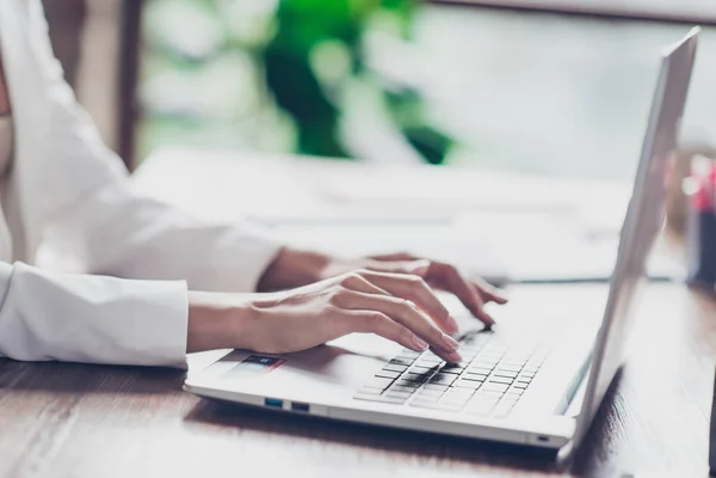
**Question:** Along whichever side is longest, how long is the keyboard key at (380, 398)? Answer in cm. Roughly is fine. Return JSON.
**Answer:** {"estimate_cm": 3}

